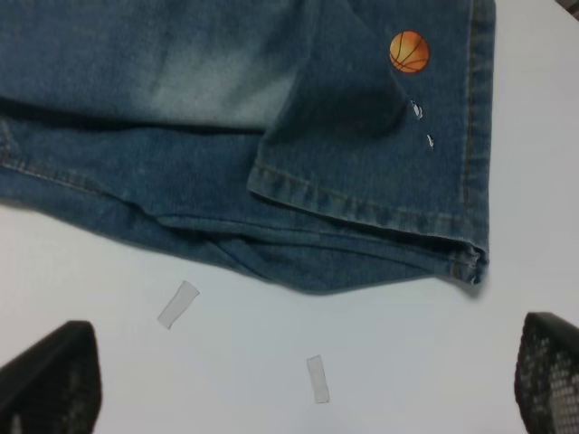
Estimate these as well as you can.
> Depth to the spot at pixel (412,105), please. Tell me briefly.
Measured from the camera, the spot at pixel (412,105) is 337 millimetres away.
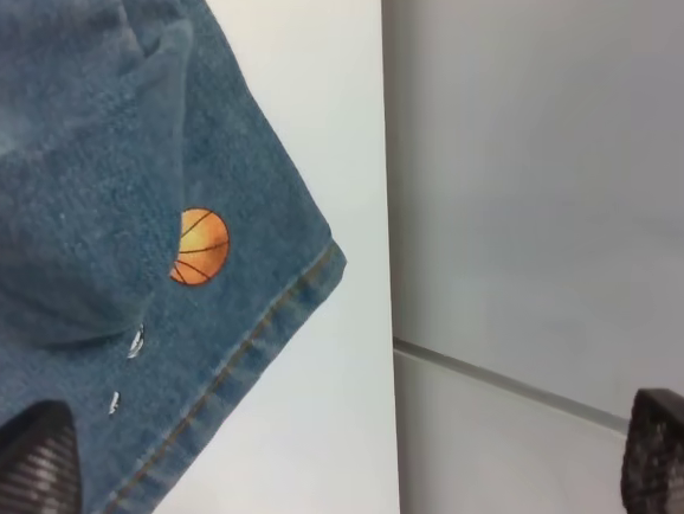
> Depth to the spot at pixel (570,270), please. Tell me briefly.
Measured from the camera, the spot at pixel (570,270) is 266 millimetres away.
